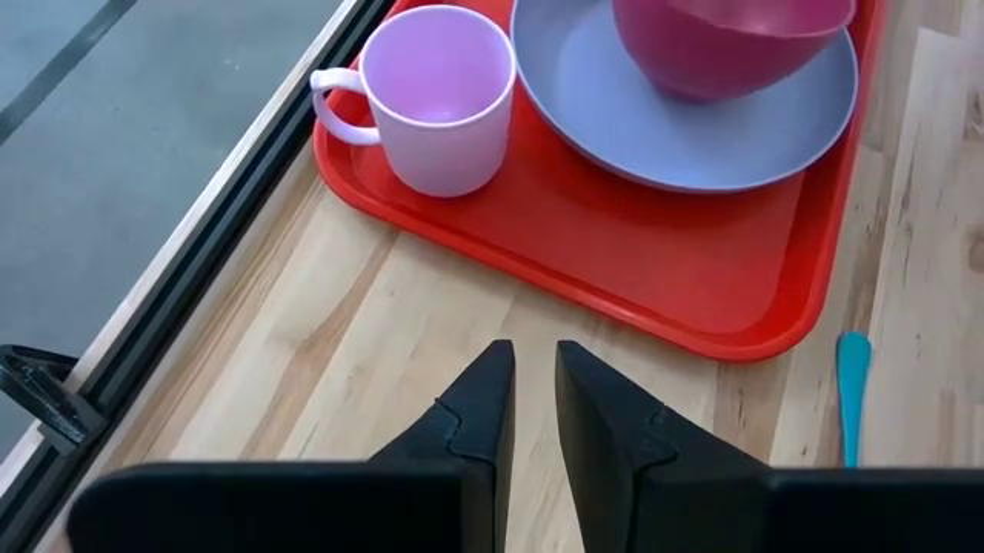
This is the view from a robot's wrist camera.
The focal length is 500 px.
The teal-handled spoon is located 30.2 centimeters from the end effector's fingertips.
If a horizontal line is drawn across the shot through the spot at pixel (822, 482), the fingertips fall above it.
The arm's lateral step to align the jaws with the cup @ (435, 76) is 4.9 centimeters left.
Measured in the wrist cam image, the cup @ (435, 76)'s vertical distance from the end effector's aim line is 7.0 centimeters up.
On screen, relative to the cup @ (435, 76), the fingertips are lower.
